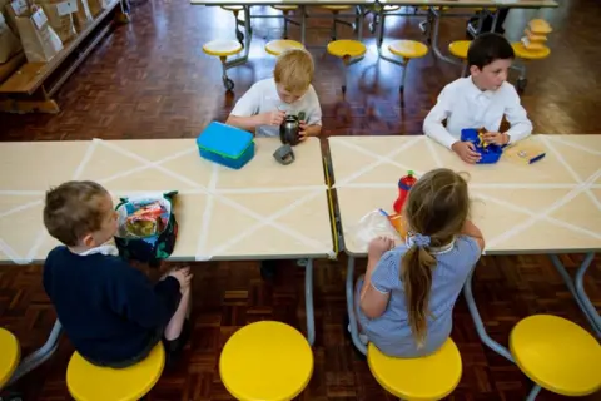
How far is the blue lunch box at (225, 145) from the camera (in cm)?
185.1
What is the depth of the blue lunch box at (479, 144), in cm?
192.1
